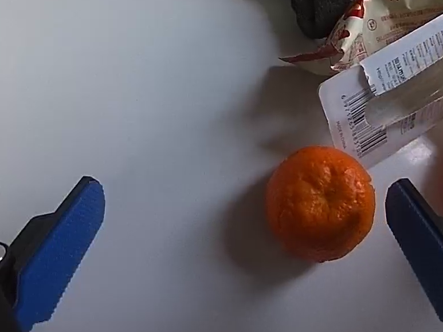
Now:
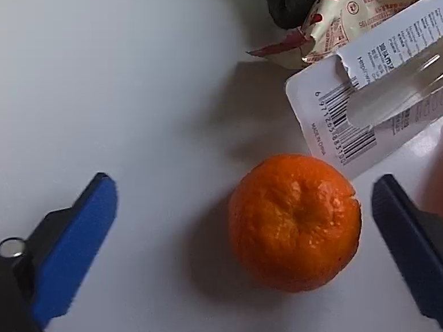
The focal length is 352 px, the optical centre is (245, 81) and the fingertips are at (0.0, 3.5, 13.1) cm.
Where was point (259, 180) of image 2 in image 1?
[296, 165]
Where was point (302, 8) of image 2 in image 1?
[328, 23]
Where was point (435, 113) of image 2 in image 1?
[436, 118]
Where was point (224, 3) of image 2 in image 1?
[257, 12]
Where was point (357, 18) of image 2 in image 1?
[375, 34]
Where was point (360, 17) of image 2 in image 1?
[377, 33]
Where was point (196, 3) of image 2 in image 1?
[230, 11]
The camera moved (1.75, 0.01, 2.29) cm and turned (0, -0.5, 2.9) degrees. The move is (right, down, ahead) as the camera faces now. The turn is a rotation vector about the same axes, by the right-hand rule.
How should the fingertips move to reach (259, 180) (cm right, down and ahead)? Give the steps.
Same point in image 1: (296, 165)
Lens distortion: small
Corrected for the turn = (296, 165) rotated by (0, 0.5, -2.9) degrees = (303, 162)
Disparity in x = 303 - 259 = 44 px
Pixels from centre = 303 - 245 = 58 px
Depth = (focal length * move right - pixels from centre * move ahead) / disparity = (352 * 1.75 - 58 * 2.29) / 44 = (616 - 132.82) / 44 = 483.18 / 44 = 11.0 cm
Right of the camera = (x - centre x) * depth / focal length = (259 - 245) * 11.0 / 352 = 0.4 cm
Down from the camera = (y - centre y) * depth / focal length = (180 - 81) * 11.0 / 352 = 3.1 cm
From the fingertips = (right, down, depth) - fingertips = (0.4, 3.1, 11.0) - (0.0, 3.5, 13.1) = (0.4, -0.4, -2.1) cm
Between the fingers? yes
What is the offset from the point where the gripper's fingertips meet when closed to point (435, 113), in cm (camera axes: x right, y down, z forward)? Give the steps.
Same point in image 1: (436, 118)
Lens distortion: too large to triangulate
Depth ≈ 13.9 cm
Right of the camera ≈ 8.4 cm
Down from the camera ≈ 1.4 cm
From the fingertips = (right, down, depth) - fingertips = (8.4, 1.4, 13.9) - (0.0, 3.5, 13.1) = (8.4, -2.1, 0.8) cm
Between the fingers? no
